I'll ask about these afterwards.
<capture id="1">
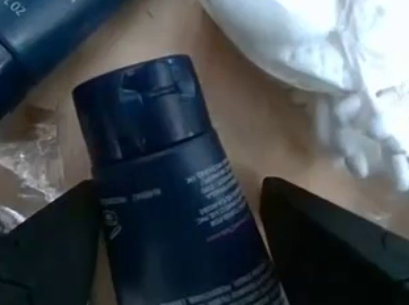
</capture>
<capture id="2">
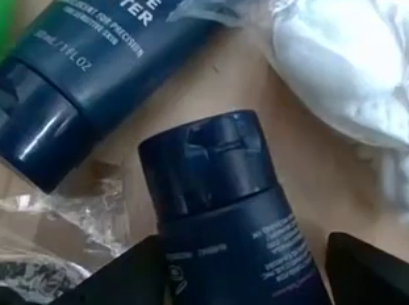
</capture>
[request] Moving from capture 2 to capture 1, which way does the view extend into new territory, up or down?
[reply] Down.
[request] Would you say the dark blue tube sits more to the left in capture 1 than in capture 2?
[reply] Yes.
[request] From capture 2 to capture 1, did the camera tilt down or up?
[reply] Down.
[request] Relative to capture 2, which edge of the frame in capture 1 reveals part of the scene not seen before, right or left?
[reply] Right.
